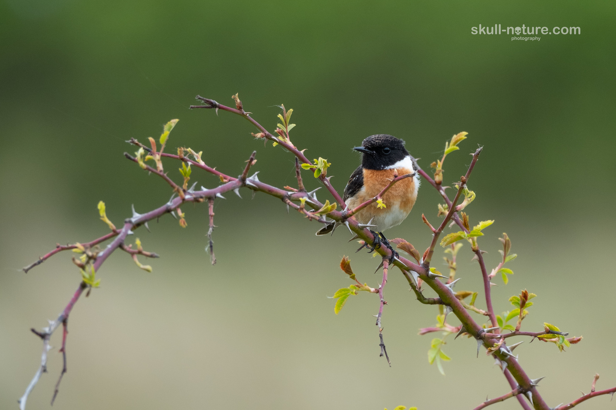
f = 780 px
The small bird near (377, 179) is how far from the camera? Roughly is fine. -> Close to 0.55 meters.
I need to know which is nearer the camera, pixel (284, 135) or pixel (389, 147). -> Looks like pixel (284, 135).
i need the depth for pixel (429, 283)
Roughly is fine. -> Estimated at 0.37 meters.
Find the distance between pixel (284, 135) and the small bird near (377, 179). Roughly is fine. -> I get 0.20 meters.
From pixel (429, 283), how far is pixel (389, 147)? Roughly is fine. -> About 0.20 meters apart.
